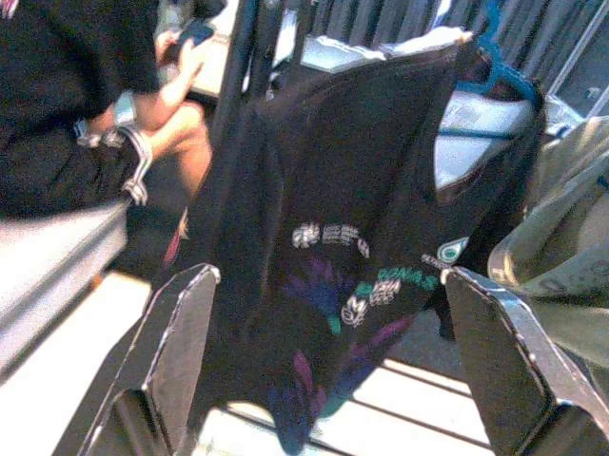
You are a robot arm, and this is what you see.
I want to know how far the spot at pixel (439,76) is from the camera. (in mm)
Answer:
299
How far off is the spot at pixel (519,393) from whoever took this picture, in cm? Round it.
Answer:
8
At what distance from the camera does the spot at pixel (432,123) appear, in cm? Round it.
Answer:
32
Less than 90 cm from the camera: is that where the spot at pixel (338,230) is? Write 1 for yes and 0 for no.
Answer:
1
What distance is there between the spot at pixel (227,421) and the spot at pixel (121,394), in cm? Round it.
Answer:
93
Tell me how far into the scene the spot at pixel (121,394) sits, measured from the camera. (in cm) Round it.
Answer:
7
